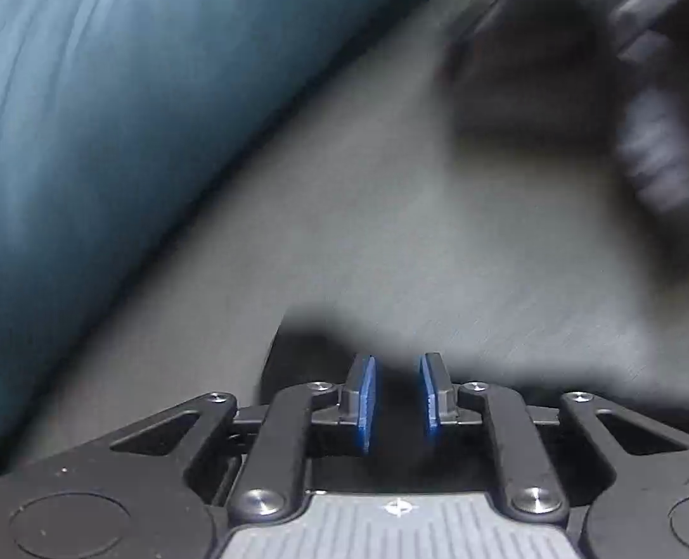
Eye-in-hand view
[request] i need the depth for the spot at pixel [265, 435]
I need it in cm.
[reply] 7.9 centimetres
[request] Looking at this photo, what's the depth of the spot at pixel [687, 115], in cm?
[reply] 13.9 centimetres
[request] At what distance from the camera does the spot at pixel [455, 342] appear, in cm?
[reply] 17.7 centimetres
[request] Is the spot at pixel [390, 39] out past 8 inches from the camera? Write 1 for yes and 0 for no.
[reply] 1
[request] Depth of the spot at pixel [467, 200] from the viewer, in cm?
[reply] 20.6 centimetres
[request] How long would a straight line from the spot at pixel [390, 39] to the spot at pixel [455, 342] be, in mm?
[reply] 230 millimetres
